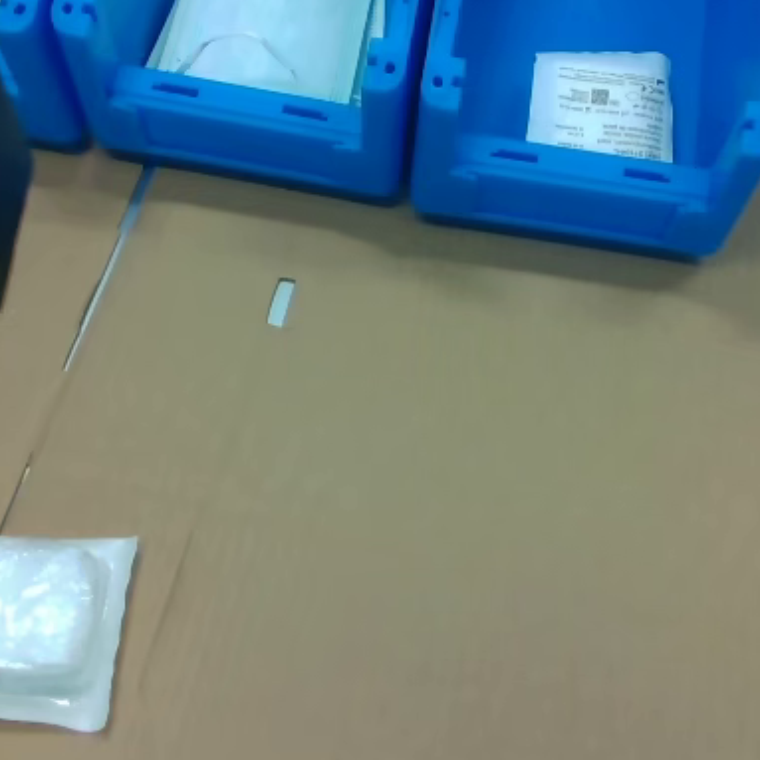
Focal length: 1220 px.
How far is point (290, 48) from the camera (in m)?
0.620
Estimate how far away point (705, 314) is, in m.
0.580
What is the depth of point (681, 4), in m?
0.666
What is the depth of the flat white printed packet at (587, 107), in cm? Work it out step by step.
True size ≈ 7.0 cm
Edges: (530, 107), (671, 107)
Apparent size = 671 - 530 = 141 px
Distance = focal length · true size / apparent size = 1220 · 7.0 / 141 = 60.6 cm
